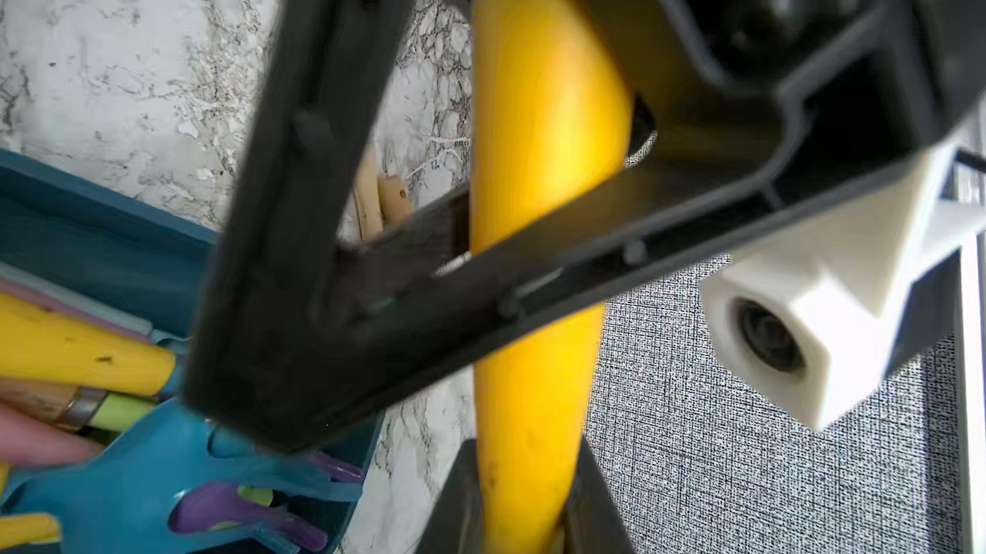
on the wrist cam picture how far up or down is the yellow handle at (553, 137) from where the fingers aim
Up 77 mm.
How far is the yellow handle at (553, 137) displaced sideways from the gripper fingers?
Right 3 mm.
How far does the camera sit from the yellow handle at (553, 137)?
48 mm.
